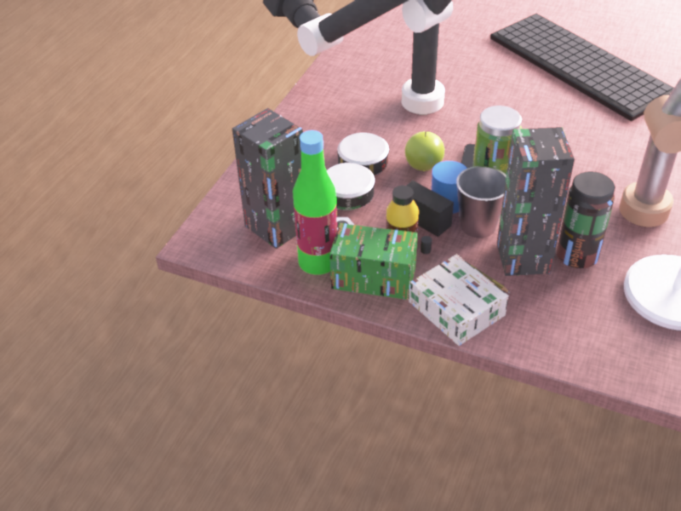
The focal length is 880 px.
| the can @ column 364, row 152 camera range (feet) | 4.8 |
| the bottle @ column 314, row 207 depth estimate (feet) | 4.0 |
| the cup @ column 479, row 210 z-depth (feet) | 4.3 |
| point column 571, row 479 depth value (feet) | 6.9 |
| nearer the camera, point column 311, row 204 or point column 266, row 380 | point column 311, row 204 |
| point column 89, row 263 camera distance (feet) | 8.7 |
